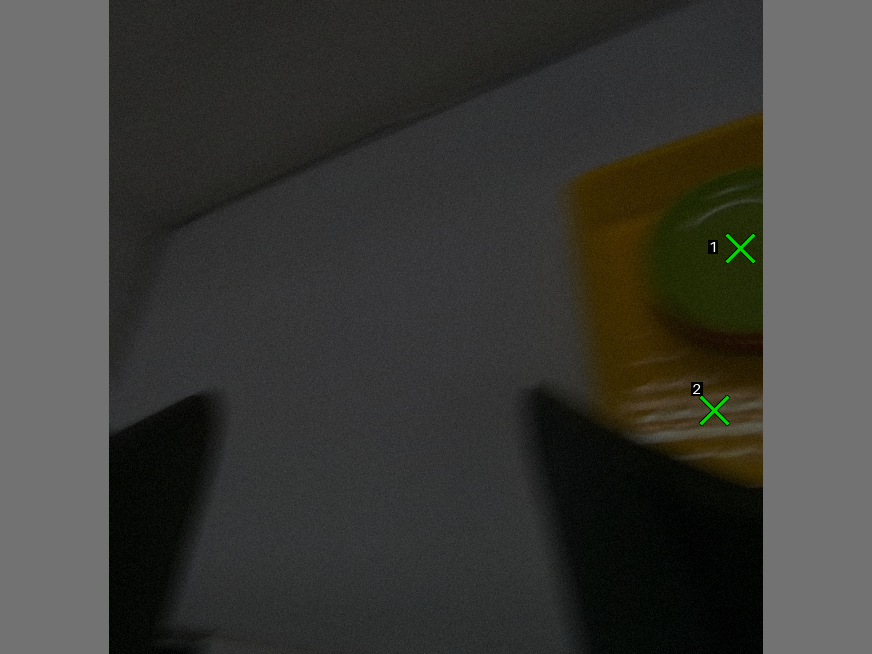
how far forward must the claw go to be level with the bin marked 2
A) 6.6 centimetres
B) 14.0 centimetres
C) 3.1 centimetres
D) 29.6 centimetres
B) 14.0 centimetres
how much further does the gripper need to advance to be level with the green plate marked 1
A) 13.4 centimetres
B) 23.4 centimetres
B) 23.4 centimetres
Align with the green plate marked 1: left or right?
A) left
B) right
B) right
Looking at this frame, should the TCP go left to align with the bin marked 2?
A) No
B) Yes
A) No
